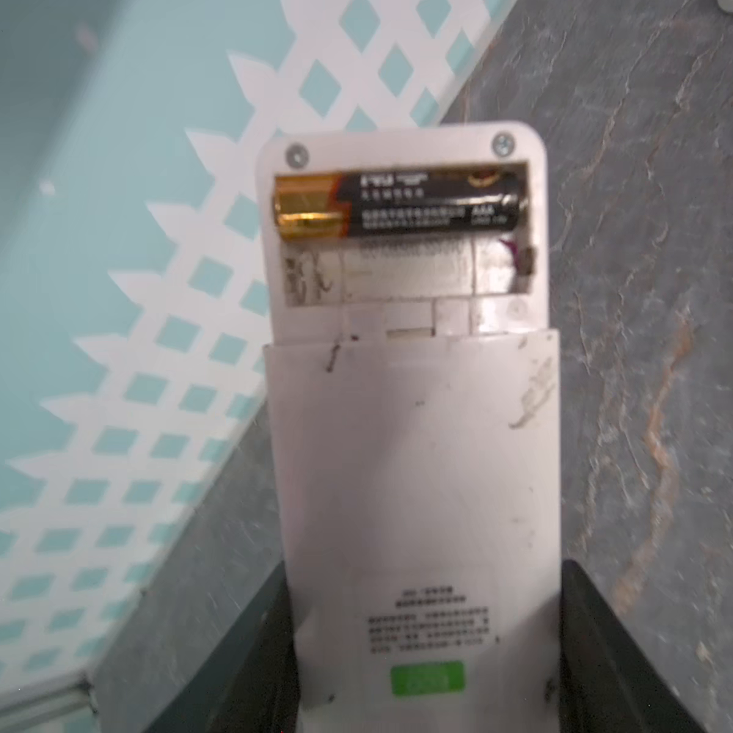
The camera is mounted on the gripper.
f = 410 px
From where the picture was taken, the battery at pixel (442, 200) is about 7 centimetres away.
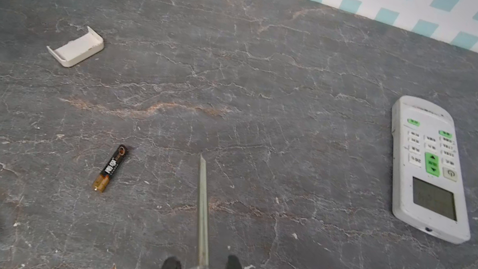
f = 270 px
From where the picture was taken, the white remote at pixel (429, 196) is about 24 centimetres away.
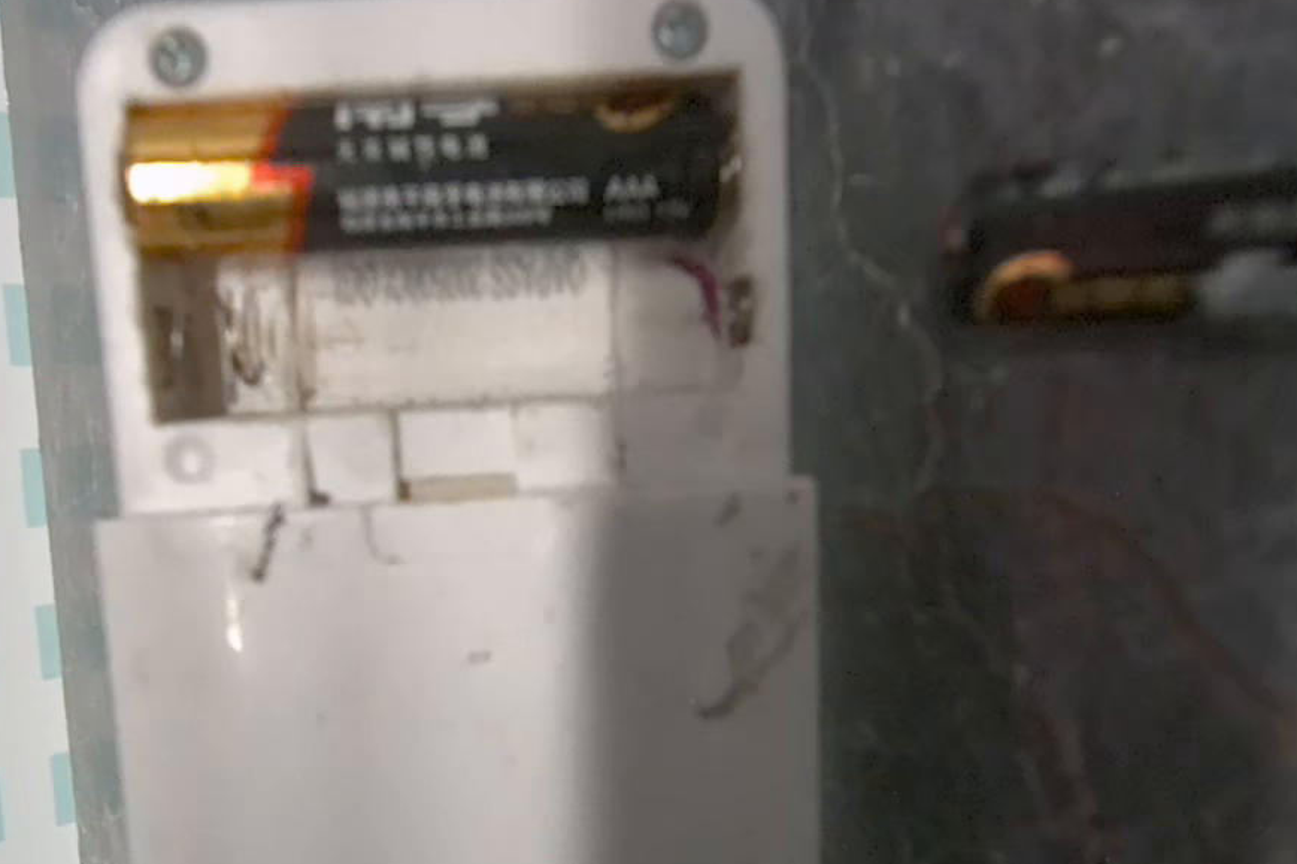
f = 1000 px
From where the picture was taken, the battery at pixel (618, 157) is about 7 centimetres away.
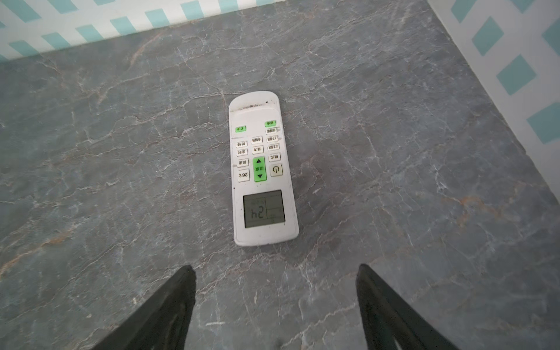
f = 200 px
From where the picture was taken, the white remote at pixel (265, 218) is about 17 centimetres away.
